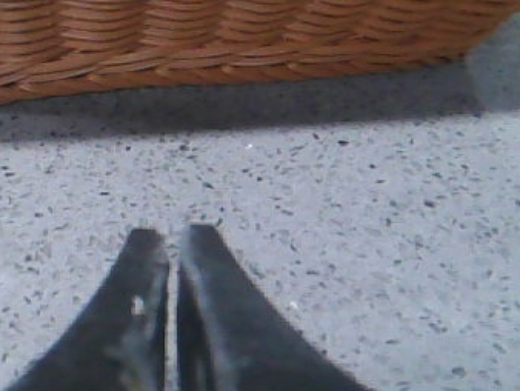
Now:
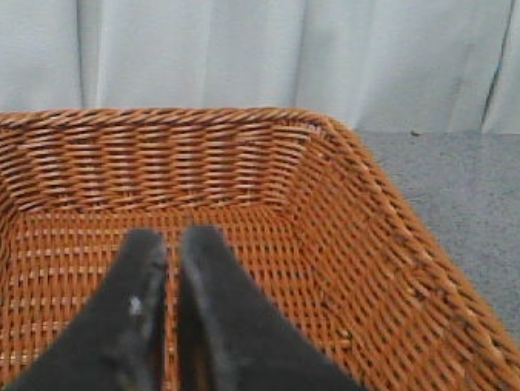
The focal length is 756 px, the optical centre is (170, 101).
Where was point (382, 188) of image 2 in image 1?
out of view
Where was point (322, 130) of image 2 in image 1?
out of view
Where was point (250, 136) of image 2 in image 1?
out of view
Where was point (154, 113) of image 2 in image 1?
out of view
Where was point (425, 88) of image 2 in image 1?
out of view
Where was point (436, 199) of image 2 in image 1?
out of view
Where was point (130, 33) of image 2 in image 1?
out of view
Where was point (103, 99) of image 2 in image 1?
out of view
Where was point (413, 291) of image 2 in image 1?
out of view
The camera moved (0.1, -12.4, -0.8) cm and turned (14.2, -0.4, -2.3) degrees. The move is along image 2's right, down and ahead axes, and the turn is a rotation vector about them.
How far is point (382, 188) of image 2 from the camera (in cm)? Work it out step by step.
In image 1: out of view, so can't triangulate
Depth ≈ 40.3 cm
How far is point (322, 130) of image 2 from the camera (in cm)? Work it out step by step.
In image 1: out of view, so can't triangulate
Depth ≈ 47.9 cm
